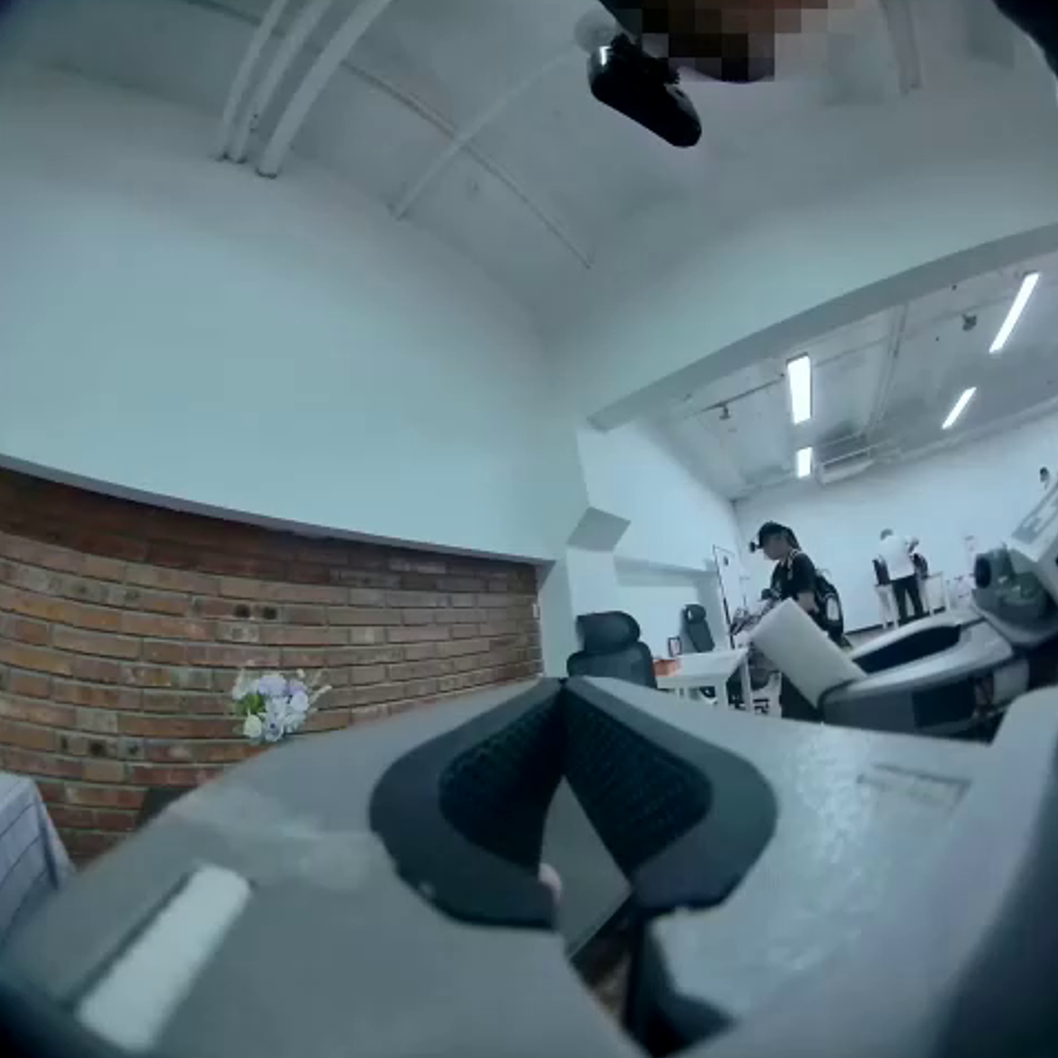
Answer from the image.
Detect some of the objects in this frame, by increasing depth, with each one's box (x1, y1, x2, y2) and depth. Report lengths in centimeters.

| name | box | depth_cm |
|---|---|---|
| flower bouquet | [232, 671, 330, 744] | 49.8 |
| black office chair | [567, 611, 657, 688] | 128.0 |
| white table | [655, 646, 753, 710] | 166.2 |
| ceiling light | [788, 354, 812, 425] | 222.9 |

